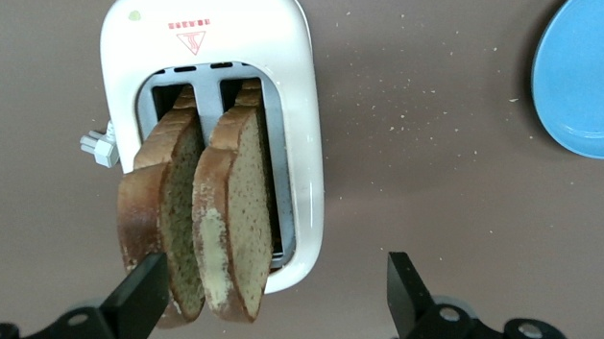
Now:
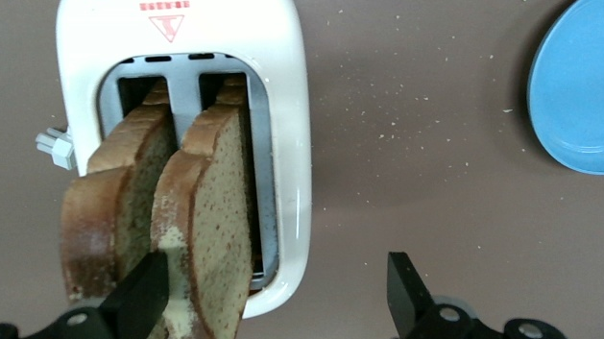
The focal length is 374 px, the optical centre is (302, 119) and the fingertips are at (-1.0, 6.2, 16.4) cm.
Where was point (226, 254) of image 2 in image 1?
[250, 235]
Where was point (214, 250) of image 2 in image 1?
[242, 230]
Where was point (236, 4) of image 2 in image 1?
[249, 19]
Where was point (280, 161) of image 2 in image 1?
[293, 154]
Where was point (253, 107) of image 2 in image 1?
[267, 107]
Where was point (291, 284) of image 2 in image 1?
[307, 264]
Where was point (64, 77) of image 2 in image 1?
[108, 88]
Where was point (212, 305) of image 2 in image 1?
[242, 277]
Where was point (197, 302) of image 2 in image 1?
[232, 273]
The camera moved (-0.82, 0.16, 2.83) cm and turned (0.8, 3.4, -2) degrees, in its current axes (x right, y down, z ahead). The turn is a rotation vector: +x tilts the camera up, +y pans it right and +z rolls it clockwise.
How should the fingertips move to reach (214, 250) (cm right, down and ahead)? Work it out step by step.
Same point in image 1: (242, 230)
Lens distortion: small
With the camera's turn undone = (242, 230) rotated by (-0.8, -3.4, 2) degrees = (215, 234)
Disparity in y = 234 − 250 = -16 px
Pixels from centre = 234 − 119 = 115 px
Depth = (focal length × move down − pixels from centre × move ahead) ÷ disparity = (374 × 0.16 − 115 × 2.83) ÷ (-16) = (59.84 − 325.45) ÷ (-16) = -265.61 ÷ (-16) = 16.6 cm
Right of the camera = (x − centre x) × depth ÷ focal length = (214 − 302) × 16.6 ÷ 374 = -3.9 cm
Down from the camera = (y − centre y) × depth ÷ focal length = (250 − 119) × 16.6 ÷ 374 = 5.8 cm
From the fingertips = (right, down, depth) − fingertips = (-3.9, 5.8, 16.6) − (-1.0, 6.2, 16.4) = (-2.9, -0.4, 0.2) cm
Between the fingers? maybe
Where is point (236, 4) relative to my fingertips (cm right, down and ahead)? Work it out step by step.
Same point in image 1: (249, 19)
Lens distortion: small, but the parallax is too slight for a reliable depth
Depth ≈ 18.2 cm
Right of the camera = (x − centre x) × depth ÷ focal length = (236 − 302) × 18.2 ÷ 374 = -3.2 cm
Down from the camera = (y − centre y) × depth ÷ focal length = (4 − 119) × 18.2 ÷ 374 = -5.6 cm
From the fingertips = (right, down, depth) − fingertips = (-3.2, -5.6, 18.2) − (-1.0, 6.2, 16.4) = (-2.2, -11.8, 1.8) cm
Between the fingers? no
